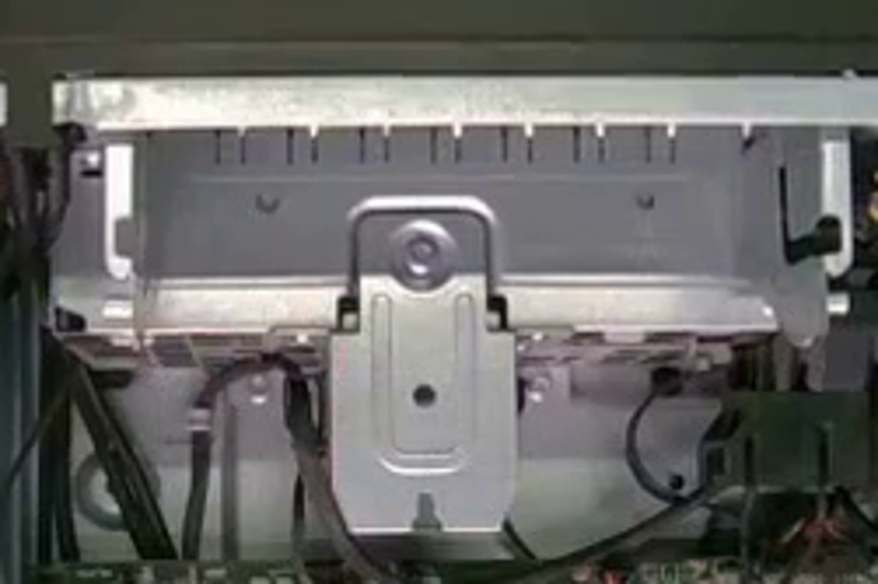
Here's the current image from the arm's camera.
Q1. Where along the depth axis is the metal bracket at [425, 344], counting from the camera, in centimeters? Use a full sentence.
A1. The metal bracket at [425, 344] sits 36.4 cm from the camera.

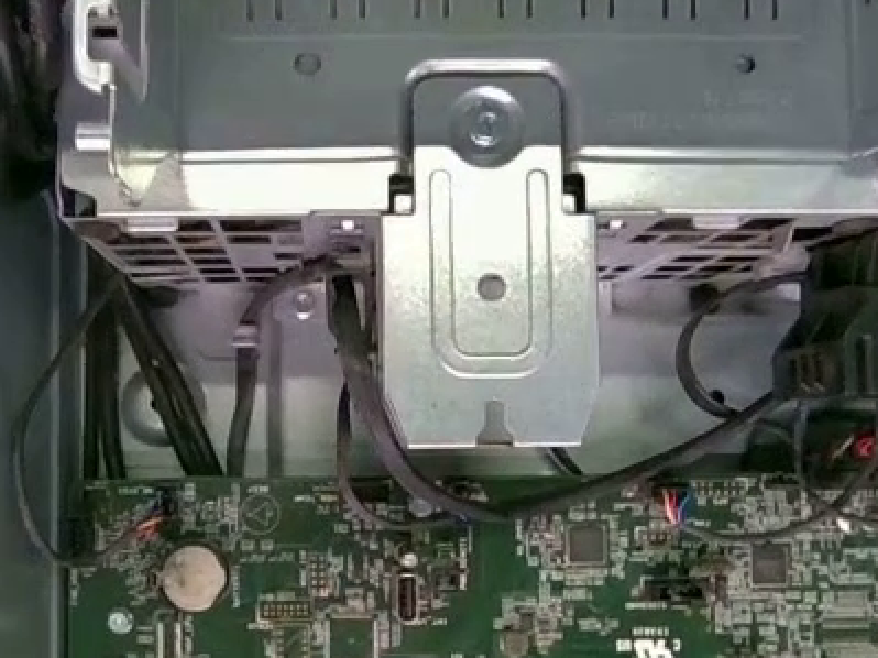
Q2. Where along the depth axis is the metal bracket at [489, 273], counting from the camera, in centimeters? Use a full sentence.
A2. The metal bracket at [489, 273] sits 19.5 cm from the camera.

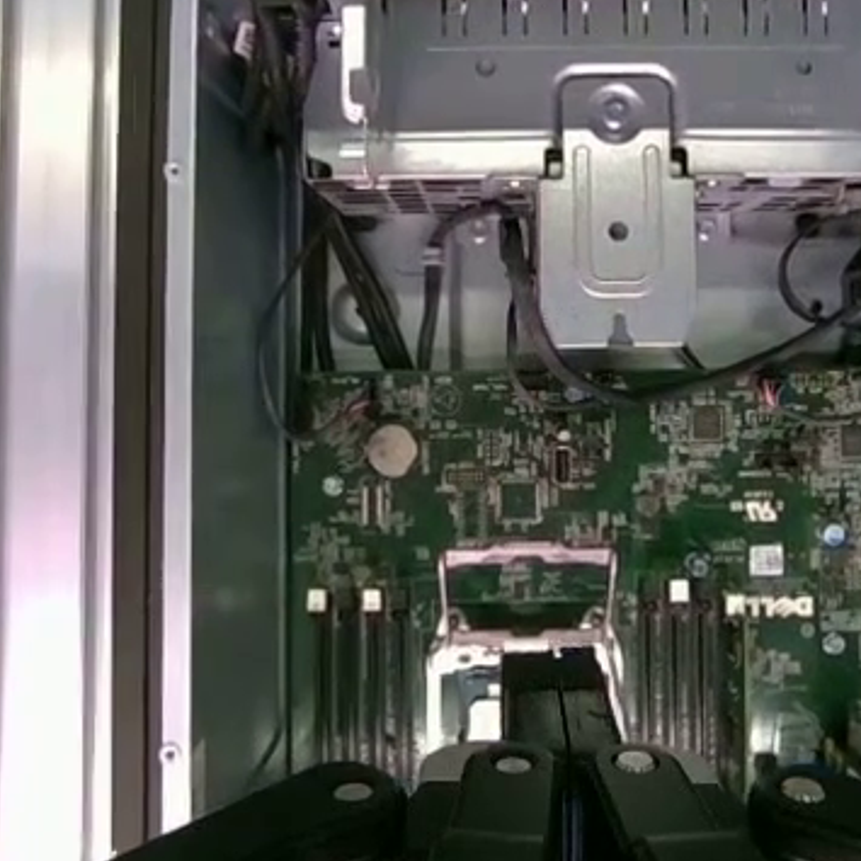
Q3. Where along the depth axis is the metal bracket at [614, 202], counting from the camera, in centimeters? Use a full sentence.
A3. The metal bracket at [614, 202] sits 29.9 cm from the camera.

